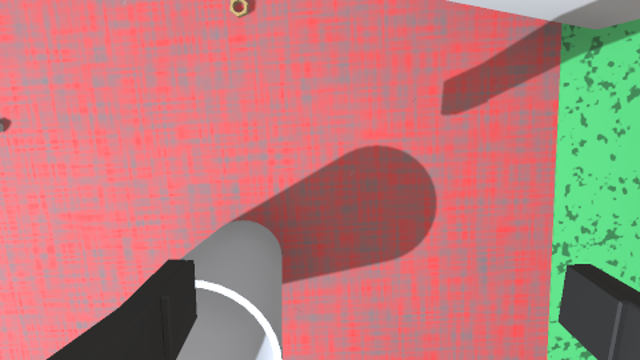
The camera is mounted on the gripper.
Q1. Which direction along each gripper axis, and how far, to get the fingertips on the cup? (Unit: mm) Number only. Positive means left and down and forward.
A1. [69, 77, 86]

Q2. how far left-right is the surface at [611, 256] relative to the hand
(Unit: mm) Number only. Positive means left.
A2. -176

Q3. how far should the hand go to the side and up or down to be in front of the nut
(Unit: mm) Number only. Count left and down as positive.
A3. [62, -108]

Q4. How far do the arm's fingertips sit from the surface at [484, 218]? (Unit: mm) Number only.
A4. 155

